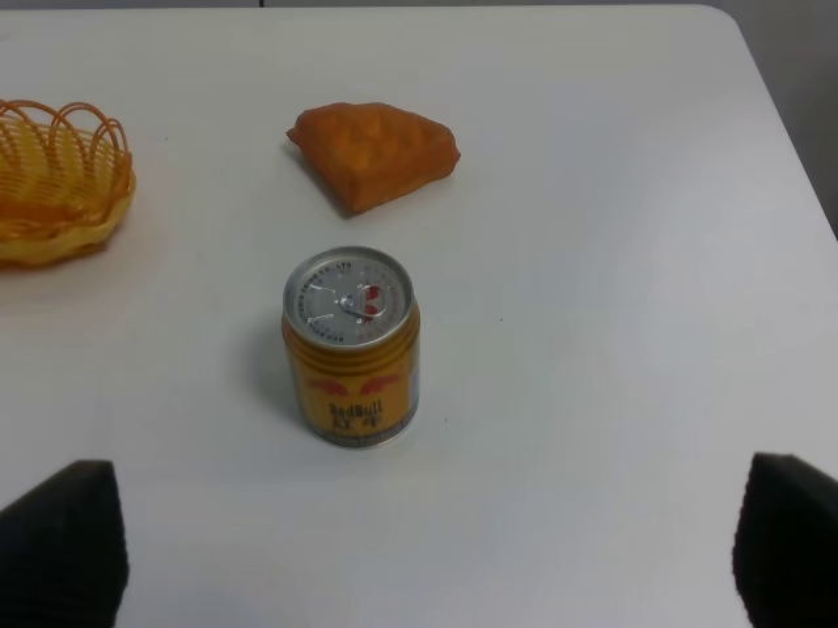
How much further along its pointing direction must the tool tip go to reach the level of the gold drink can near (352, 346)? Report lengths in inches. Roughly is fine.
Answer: Close to 8 inches.
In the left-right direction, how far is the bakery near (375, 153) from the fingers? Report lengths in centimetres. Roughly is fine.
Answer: 2 centimetres to the left, more or less.
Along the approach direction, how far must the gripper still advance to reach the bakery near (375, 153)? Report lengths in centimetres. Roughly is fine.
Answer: Estimated 40 centimetres.
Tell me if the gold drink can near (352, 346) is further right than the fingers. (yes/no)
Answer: No
